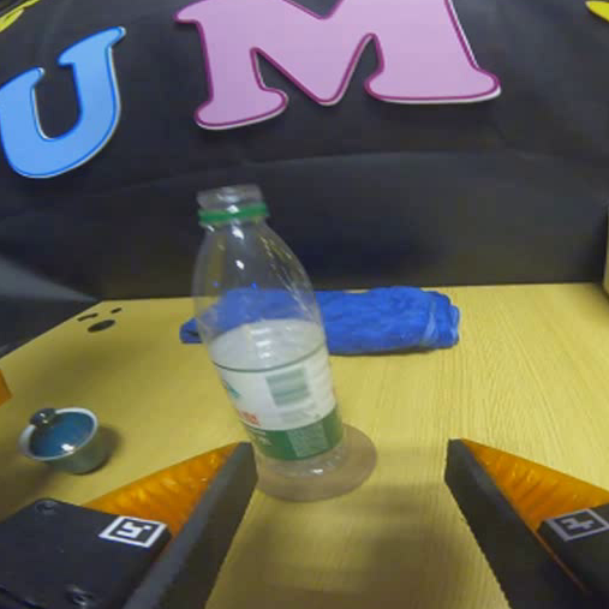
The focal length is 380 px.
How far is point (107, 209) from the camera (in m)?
0.540
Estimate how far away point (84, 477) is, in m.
0.246
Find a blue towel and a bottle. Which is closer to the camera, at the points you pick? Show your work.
Blue towel: pixel (424, 324), depth ≈ 39.9 cm
Bottle: pixel (254, 298), depth ≈ 17.4 cm
Depths: 17.4 < 39.9
Closer to the camera: bottle
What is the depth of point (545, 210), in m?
0.512
